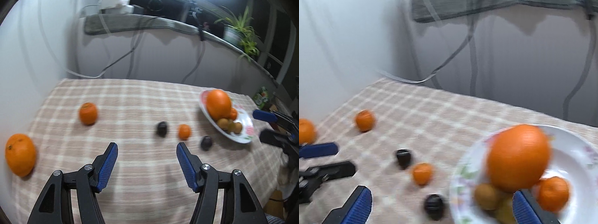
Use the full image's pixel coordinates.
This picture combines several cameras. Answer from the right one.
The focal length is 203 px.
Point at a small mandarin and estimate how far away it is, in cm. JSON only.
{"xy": [422, 174], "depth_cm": 23.8}
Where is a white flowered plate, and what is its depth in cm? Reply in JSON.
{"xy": [593, 201], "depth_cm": 15.7}
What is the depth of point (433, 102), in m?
0.375
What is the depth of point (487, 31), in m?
0.420
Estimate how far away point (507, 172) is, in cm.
17.4
